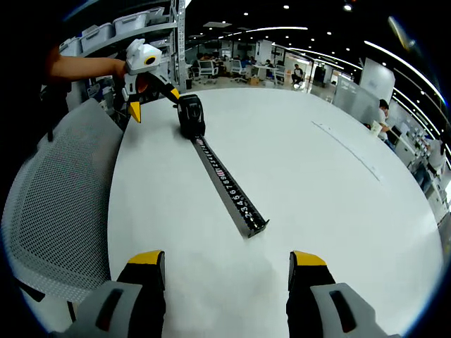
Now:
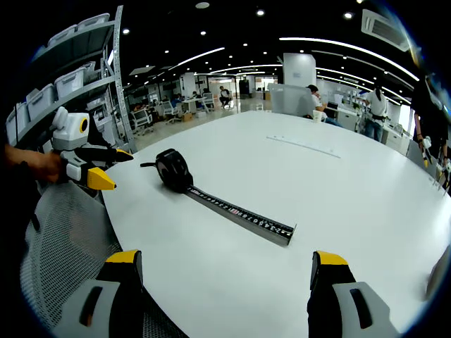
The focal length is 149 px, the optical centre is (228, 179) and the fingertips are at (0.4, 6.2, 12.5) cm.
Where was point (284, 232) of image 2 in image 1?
[253, 221]
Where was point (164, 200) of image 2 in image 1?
[171, 140]
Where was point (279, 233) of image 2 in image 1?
[246, 219]
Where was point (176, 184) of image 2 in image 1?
[187, 128]
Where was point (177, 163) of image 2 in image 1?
[190, 107]
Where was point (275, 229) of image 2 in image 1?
[245, 212]
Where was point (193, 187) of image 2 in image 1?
[201, 137]
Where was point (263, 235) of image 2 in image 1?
[232, 212]
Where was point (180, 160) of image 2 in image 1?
[193, 106]
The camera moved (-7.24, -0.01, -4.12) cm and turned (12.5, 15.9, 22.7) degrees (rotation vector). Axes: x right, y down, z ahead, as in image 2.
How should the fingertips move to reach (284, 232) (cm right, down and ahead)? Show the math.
In image 1: (253, 221)
Lens distortion: too large to triangulate
Depth by eye ≈ 19.4 cm
Right of the camera ≈ 8.1 cm
Down from the camera ≈ 7.6 cm
From the fingertips = (right, down, depth) − fingertips = (8.1, 7.6, 19.4) − (0.4, 6.2, 12.5) = (7.7, 1.4, 6.9) cm
Would the fingertips close on that exact spot? no
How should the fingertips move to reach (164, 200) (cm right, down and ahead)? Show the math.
In image 1: (171, 140)
Lens distortion: small
Corrected for the turn = (171, 140) rotated by (-12.5, -15.9, -22.7) degrees = (113, 207)
Parallax in x = 113 − 164 = -51 px
Pixels from centre = 113 − 228 = -115 px
Depth = (focal length × move right − pixels from centre × move ahead) / parallax = (149 × (-7.24) − (-115) × (-4.12)) / (-51) = (-1078.76 − 473.8) / (-51) = -1552.56 / (-51) = 30.4 cm
Right of the camera ≈ -14.0 cm
Down from the camera ≈ 4.6 cm
From the fingertips = (right, down, depth) − fingertips = (-14.0, 4.6, 30.4) − (0.4, 6.2, 12.5) = (-14.4, -1.6, 17.9) cm
Would the fingertips close on that exact spot? no
